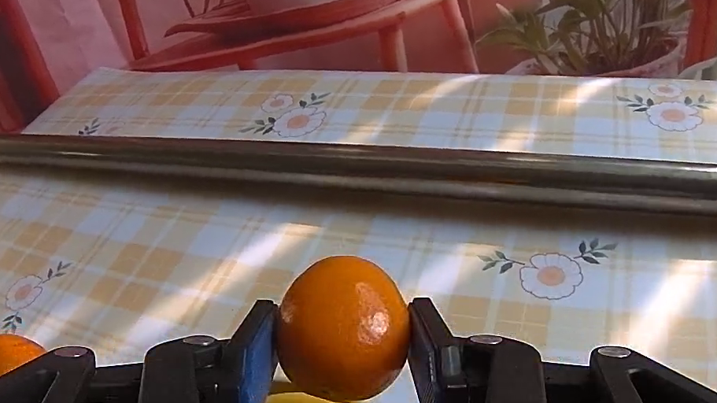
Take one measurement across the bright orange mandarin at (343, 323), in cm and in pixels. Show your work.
True size ≈ 3.3 cm
Opposite edges: (343, 256), (343, 402)
Size in the image = 402 − 256 = 146 px
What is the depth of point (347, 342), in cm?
12.0
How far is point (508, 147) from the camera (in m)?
0.357
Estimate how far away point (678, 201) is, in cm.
26.6
